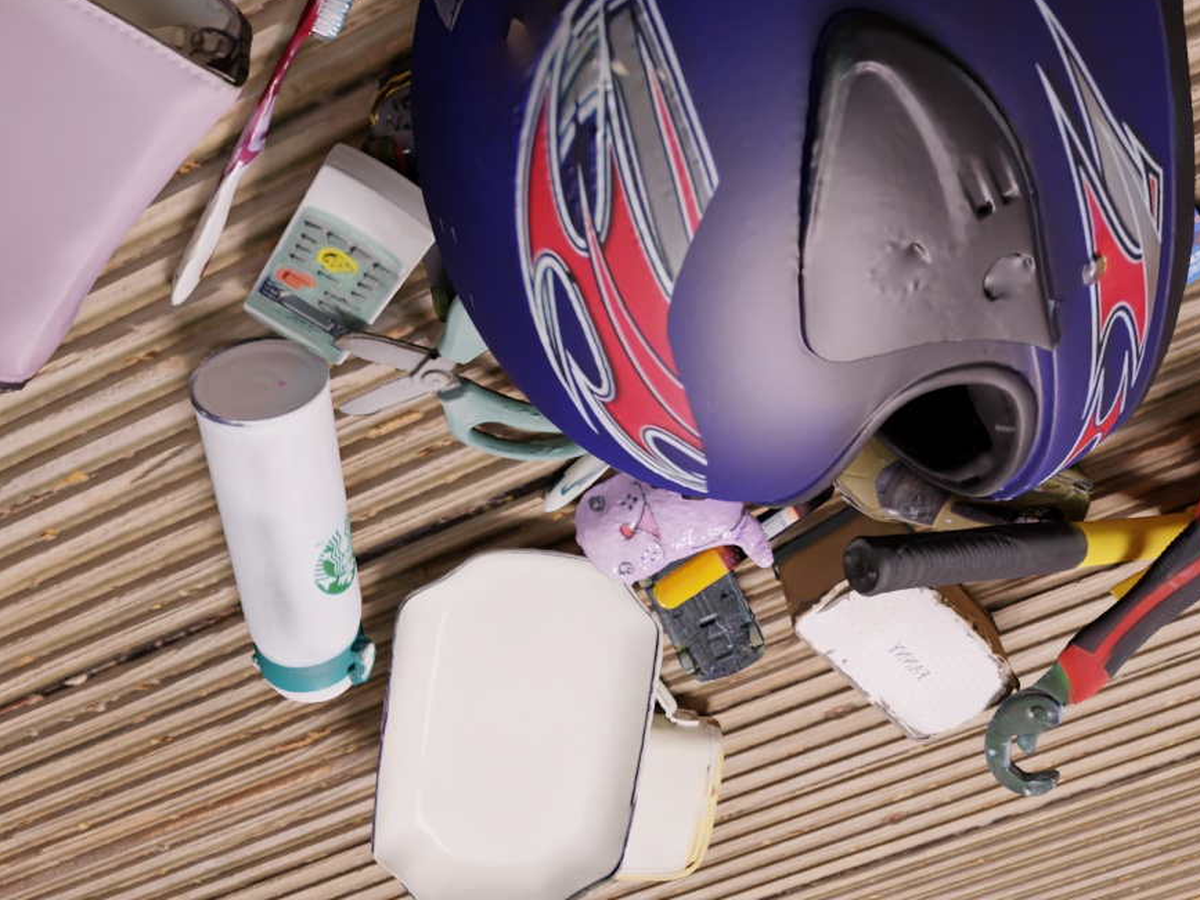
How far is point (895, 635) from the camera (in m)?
0.76
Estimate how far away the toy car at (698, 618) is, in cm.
77.4
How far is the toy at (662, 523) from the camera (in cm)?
71.8
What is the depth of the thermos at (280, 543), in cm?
68.8
